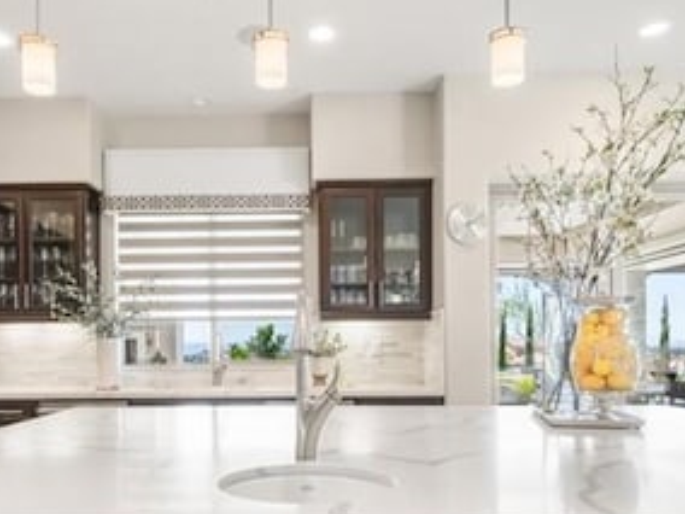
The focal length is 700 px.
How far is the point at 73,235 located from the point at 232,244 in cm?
118

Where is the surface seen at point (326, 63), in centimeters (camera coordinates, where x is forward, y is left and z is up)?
(448, 11, 117)

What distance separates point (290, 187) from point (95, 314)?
1699mm

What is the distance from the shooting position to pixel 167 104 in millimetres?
5163

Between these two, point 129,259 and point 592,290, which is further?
point 129,259

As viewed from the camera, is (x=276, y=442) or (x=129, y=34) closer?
(x=276, y=442)

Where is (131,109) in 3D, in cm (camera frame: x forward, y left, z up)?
(523, 158, 107)

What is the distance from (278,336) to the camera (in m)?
5.22

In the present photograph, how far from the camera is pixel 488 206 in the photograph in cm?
466

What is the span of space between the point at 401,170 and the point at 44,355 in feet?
9.53

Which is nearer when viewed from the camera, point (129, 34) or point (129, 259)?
point (129, 34)

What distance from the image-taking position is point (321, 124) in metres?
4.98

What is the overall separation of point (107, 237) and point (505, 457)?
4295mm

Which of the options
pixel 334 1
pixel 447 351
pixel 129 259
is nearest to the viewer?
pixel 334 1

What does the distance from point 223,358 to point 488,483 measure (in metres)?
4.14

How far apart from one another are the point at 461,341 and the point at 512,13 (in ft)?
6.19

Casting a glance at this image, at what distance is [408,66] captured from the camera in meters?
4.58

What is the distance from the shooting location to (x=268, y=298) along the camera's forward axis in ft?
17.5

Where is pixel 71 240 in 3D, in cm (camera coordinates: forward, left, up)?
(484, 192, 11)

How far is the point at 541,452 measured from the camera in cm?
167

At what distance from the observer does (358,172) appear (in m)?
4.96

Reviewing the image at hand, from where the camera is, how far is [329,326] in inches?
195

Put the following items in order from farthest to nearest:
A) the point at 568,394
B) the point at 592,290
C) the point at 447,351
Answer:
1. the point at 447,351
2. the point at 568,394
3. the point at 592,290
